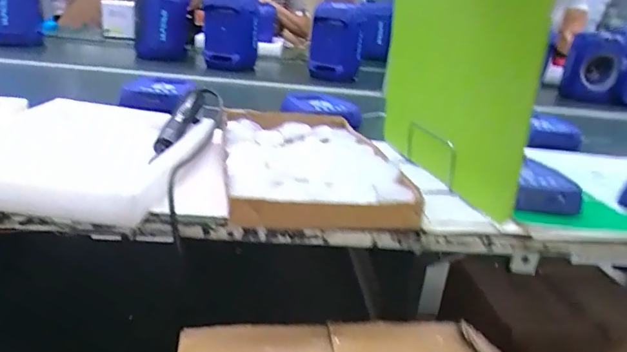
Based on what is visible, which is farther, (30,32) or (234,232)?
(30,32)

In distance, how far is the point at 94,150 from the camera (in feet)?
2.81

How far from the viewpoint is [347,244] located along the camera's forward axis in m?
0.61

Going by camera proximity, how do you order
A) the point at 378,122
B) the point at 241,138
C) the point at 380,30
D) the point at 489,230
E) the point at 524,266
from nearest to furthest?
the point at 489,230 < the point at 524,266 < the point at 241,138 < the point at 378,122 < the point at 380,30

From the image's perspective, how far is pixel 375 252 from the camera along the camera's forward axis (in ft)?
3.77

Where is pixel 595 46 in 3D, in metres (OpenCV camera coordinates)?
(1.067, -0.490, 1.791)

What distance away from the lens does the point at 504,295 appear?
115.0cm

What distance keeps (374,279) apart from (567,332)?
1.420 feet

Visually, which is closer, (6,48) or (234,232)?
(234,232)

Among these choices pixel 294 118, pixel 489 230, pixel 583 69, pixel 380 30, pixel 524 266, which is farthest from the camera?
pixel 380 30

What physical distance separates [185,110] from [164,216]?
11.99 inches

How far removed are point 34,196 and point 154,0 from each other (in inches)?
47.92

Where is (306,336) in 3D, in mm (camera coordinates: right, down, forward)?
(-9, 192, 567)

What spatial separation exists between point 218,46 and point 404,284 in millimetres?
956

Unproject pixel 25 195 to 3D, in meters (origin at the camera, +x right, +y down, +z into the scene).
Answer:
(-0.320, 0.022, 0.526)

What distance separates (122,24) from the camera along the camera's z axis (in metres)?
2.01

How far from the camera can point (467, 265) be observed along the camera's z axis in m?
1.20

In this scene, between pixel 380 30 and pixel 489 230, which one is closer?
pixel 489 230

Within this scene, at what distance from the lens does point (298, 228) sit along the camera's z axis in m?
0.58

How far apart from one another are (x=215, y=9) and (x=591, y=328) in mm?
1347

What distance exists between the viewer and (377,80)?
1.96 m

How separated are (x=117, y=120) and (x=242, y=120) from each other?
22.3 centimetres

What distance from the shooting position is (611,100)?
1750 mm
